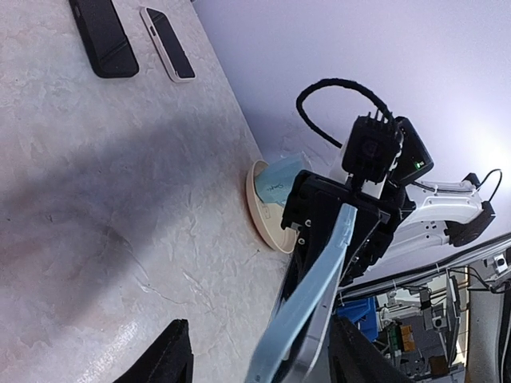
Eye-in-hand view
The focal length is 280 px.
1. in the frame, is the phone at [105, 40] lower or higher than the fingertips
higher
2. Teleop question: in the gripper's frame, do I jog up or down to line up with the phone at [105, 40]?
up
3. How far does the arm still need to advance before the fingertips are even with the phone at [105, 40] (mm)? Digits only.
265
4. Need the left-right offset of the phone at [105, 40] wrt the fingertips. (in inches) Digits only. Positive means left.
7.2
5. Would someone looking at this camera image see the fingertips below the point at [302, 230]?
yes
